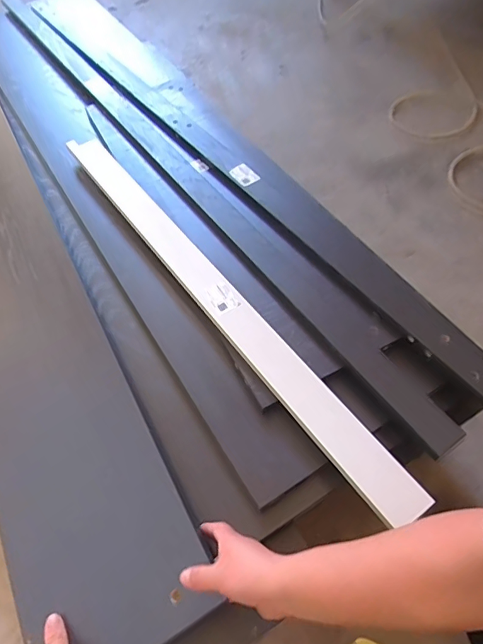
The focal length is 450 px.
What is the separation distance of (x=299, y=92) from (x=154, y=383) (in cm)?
104.2

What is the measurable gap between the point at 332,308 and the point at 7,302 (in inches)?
21.82

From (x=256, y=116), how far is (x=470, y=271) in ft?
2.646

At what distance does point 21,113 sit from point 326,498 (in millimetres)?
1050

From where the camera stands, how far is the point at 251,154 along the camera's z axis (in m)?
0.896

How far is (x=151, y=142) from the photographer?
92.9cm

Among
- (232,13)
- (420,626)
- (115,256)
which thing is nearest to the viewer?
(420,626)

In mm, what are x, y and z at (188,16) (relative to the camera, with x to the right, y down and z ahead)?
(-190, -1091, 1622)

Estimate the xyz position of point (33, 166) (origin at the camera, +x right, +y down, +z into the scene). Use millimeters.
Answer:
(-449, -337, 981)

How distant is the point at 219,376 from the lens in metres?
0.672

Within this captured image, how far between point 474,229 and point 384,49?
2.878 ft

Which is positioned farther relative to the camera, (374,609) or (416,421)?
(416,421)

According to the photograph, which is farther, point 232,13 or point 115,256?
point 232,13

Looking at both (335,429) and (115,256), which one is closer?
(335,429)

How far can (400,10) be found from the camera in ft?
4.651

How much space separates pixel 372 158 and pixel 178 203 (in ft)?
1.871

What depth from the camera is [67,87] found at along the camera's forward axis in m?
1.060

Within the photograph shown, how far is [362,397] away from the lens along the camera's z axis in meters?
0.656

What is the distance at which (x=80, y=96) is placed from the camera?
1.038m

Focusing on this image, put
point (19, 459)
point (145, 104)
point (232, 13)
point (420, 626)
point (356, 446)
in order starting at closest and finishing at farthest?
point (420, 626) < point (356, 446) < point (19, 459) < point (145, 104) < point (232, 13)

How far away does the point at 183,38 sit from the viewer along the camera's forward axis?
1.542m

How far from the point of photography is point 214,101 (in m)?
1.413

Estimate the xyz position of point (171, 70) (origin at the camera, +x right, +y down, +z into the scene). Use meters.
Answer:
(-0.174, -0.625, 1.127)
